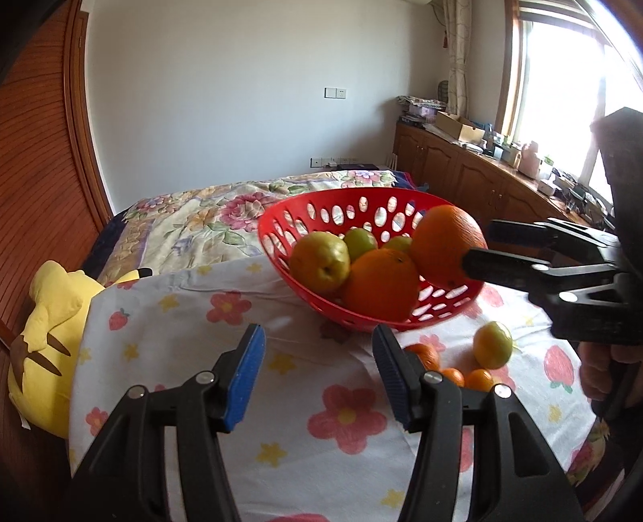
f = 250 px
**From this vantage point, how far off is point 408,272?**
21.1 centimeters from the camera.

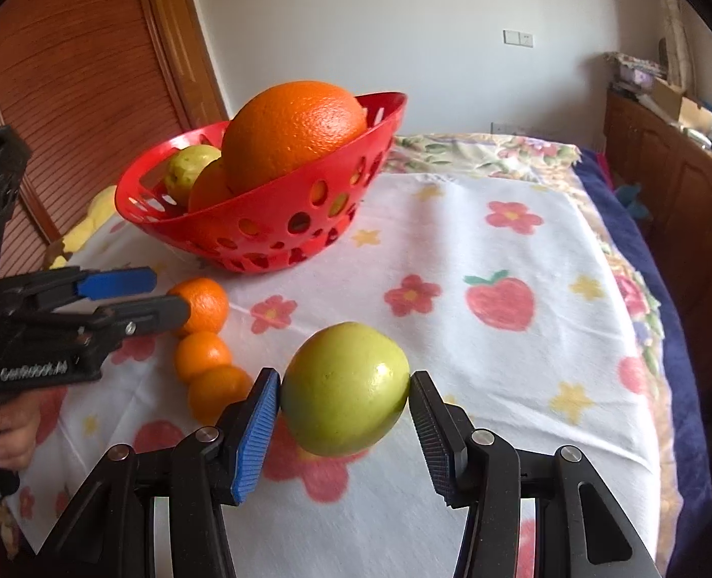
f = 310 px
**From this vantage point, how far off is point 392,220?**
25.8 centimeters from the camera.

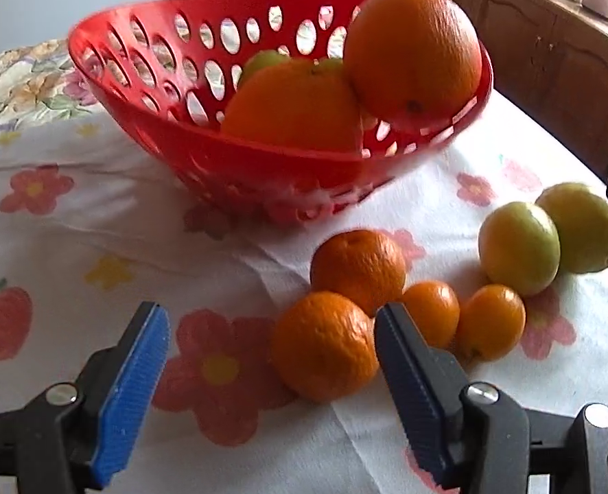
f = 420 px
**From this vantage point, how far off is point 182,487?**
14.4 centimeters from the camera.

